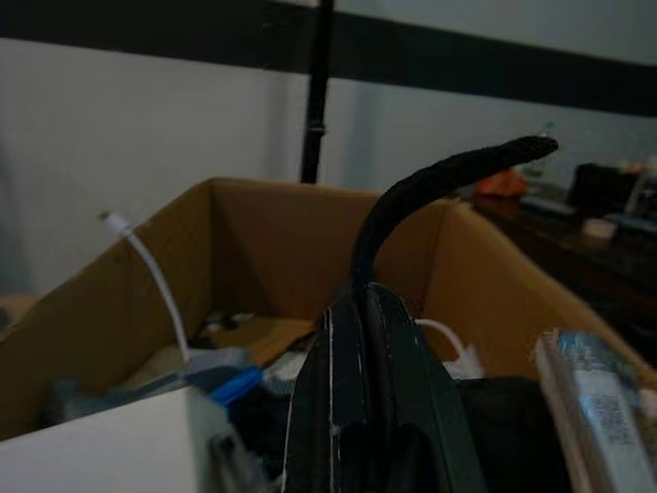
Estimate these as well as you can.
- Give me the depth of the spot at [160, 366].
(A) 5.6 cm (B) 33.3 cm (C) 18.3 cm (D) 10.1 cm
- B
- Between the spot at [346, 348] and the curved black strap @ [441, 180], what's the distance?
(A) 4.5 cm (B) 2.2 cm (C) 1.1 cm
- A
- Taking 4 cm as the threshold, is the curved black strap @ [441, 180] beyond it from the camera?
(A) Yes (B) No
- A
- Taking depth into account, what's the distance between the spot at [177, 233] and the spot at [457, 350]?
(A) 12.5 cm (B) 59.5 cm (C) 27.2 cm (D) 129.9 cm
- C
- Could you estimate how much farther the spot at [457, 350] is from the camera than the spot at [346, 348]?
(A) 29.6 cm (B) 10.0 cm (C) 17.2 cm (D) 5.8 cm
- A
- Where along the depth axis is the spot at [177, 233], counting from the camera?
(A) 17.2 cm (B) 8.1 cm (C) 36.6 cm (D) 77.8 cm
- C
- What's the z-distance of the spot at [333, 329] from the camera?
(A) 3.3 cm (B) 5.3 cm (C) 8.6 cm
- C
